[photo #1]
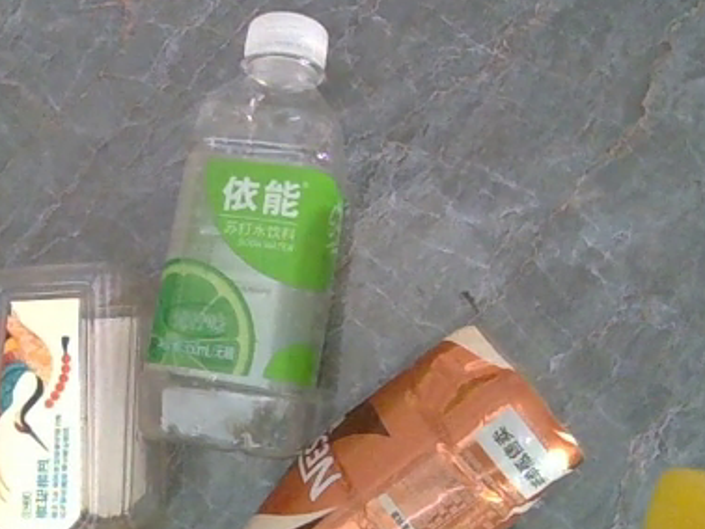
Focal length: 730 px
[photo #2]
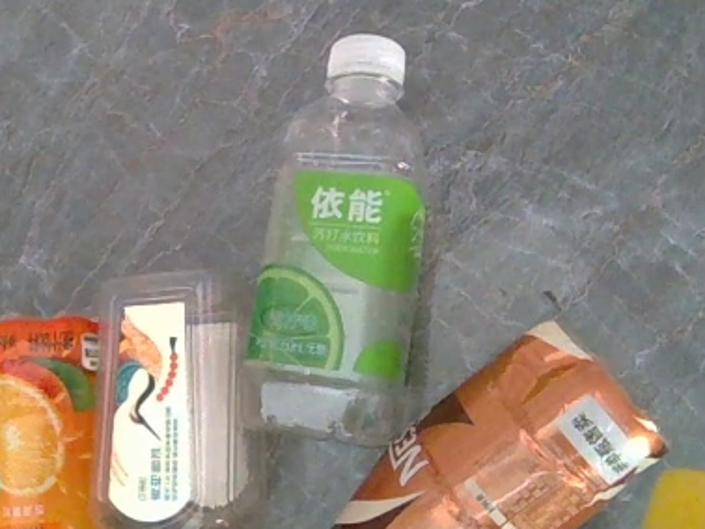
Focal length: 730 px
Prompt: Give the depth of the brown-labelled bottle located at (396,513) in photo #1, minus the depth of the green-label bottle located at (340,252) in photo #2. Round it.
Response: -5 centimeters

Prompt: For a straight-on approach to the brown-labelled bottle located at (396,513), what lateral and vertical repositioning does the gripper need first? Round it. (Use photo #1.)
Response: 3 centimeters right / 10 centimeters down

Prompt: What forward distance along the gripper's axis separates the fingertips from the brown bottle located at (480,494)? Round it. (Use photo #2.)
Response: 10 centimeters

